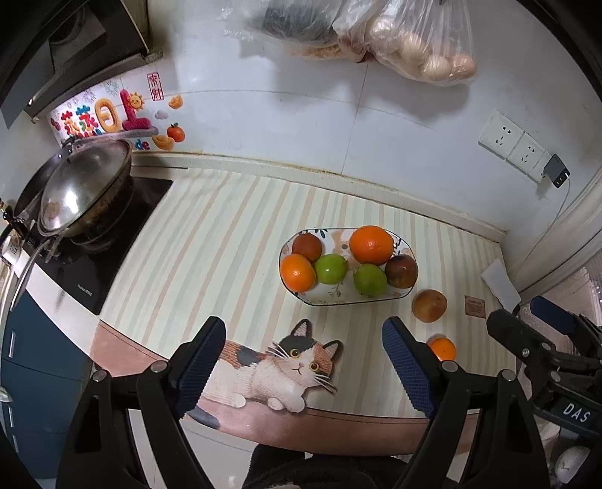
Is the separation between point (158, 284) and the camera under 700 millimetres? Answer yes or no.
Yes
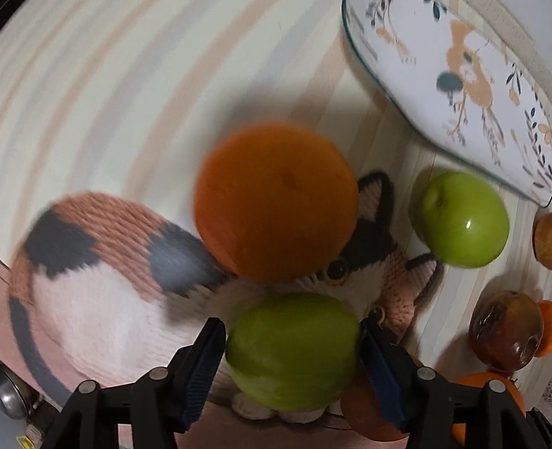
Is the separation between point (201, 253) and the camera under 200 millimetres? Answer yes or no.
Yes
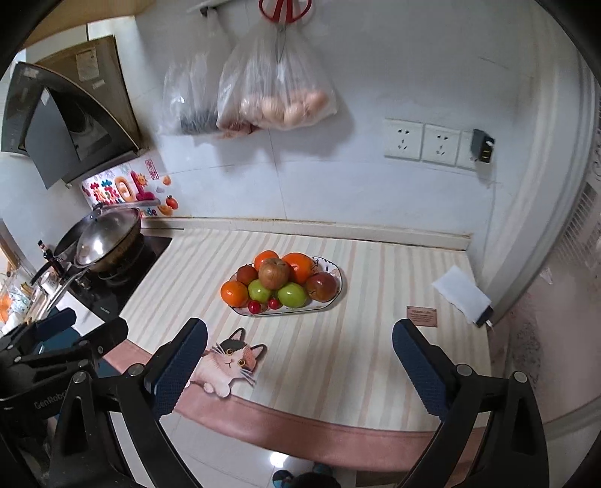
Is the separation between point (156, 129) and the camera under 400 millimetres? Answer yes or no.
No
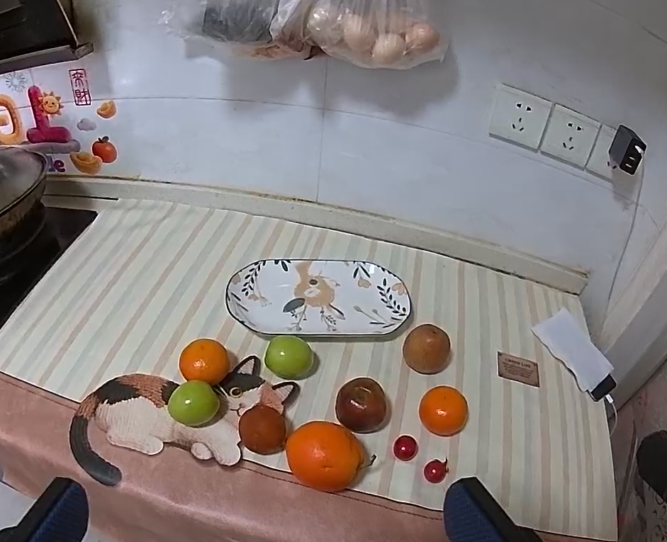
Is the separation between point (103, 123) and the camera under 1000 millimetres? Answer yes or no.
Yes
